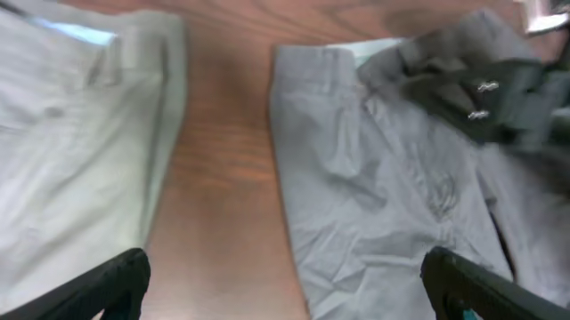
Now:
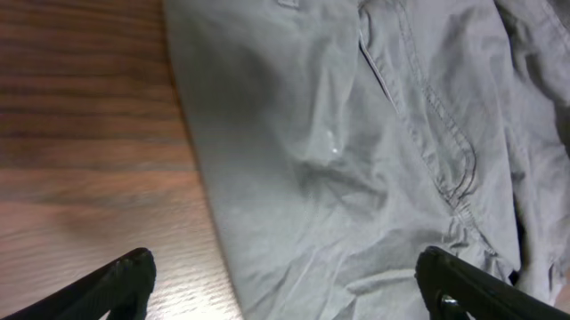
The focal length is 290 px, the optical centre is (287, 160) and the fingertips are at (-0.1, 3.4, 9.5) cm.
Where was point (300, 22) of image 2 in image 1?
[330, 101]
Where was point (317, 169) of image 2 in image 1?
[341, 178]
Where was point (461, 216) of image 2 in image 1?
[447, 224]
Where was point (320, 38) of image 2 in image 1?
[339, 109]
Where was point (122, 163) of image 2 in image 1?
[241, 162]
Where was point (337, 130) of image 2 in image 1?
[353, 157]
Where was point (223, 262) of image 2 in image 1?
[283, 218]
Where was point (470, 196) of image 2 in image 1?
[452, 210]
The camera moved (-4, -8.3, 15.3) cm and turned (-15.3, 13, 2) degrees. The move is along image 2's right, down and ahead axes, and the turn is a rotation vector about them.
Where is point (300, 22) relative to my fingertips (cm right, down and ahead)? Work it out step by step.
Same point in image 1: (330, 101)
Lens distortion: small
Corrected for the turn = (330, 101) rotated by (15.3, -13, -2) degrees = (261, 14)
Disparity in x = 261 - 300 = -39 px
Pixels from centre = 261 - 287 = -26 px
Depth = (focal length · move right - pixels from centre · move ahead) / disparity = (290 · (-4) - (-26) · 15.3) / (-39) = (-1160 - (-397.8)) / (-39) = -762.2 / (-39) = 19.5 cm
Right of the camera = (x - centre x) · depth / focal length = (300 - 287) · 19.5 / 290 = 0.9 cm
Down from the camera = (y - centre y) · depth / focal length = (22 - 160) · 19.5 / 290 = -9.3 cm
From the fingertips = (right, down, depth) - fingertips = (0.9, -9.3, 19.5) - (-0.1, 3.4, 9.5) = (1.0, -12.7, 10.0) cm
Between the fingers? no
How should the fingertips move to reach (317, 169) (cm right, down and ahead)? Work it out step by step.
Same point in image 1: (341, 178)
Lens distortion: small
Corrected for the turn = (341, 178) rotated by (15.3, -13, -2) degrees = (274, 99)
Disparity in y = 99 - 169 = -70 px
Pixels from centre = 99 - 160 = -61 px
Depth = (focal length · move down - pixels from centre · move ahead) / disparity = (290 · (-8.3) - (-61) · 15.3) / (-70) = (-2407 - (-933.3)) / (-70) = -1473.7 / (-70) = 21.1 cm
Right of the camera = (x - centre x) · depth / focal length = (317 - 287) · 21.1 / 290 = 2.2 cm
Down from the camera = (y - centre y) · depth / focal length = (169 - 160) · 21.1 / 290 = 0.7 cm
From the fingertips = (right, down, depth) - fingertips = (2.2, 0.7, 21.1) - (-0.1, 3.4, 9.5) = (2.3, -2.7, 11.6) cm
Between the fingers? no
